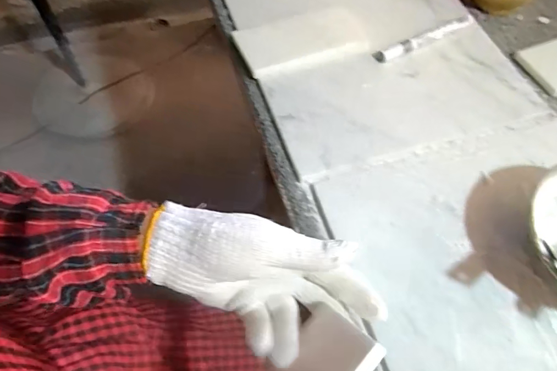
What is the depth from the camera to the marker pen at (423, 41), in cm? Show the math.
Opposite edges: (374, 60), (474, 19)
Physical size across the line of sight ≈ 13.4 cm
Size in pixels = √((474 − 374)² + (60 − 19)²) = 108 px
Focal length ≈ 410 px
Distance = focal length × physical size ÷ size in pixels = 410 × 13.4 ÷ 108 = 50.9 cm
